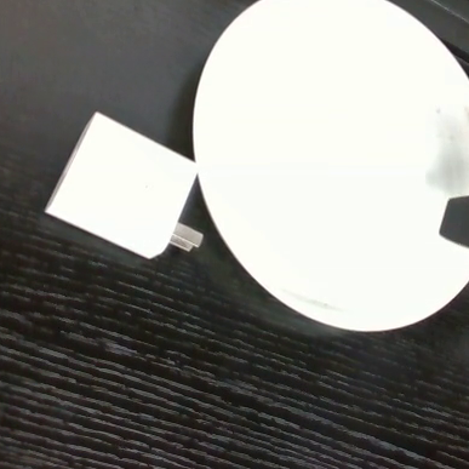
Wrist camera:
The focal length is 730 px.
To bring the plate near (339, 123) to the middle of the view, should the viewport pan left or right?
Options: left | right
right
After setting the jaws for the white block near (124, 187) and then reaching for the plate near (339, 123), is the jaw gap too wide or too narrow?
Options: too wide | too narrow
too narrow
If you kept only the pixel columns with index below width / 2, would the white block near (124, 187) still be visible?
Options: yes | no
yes
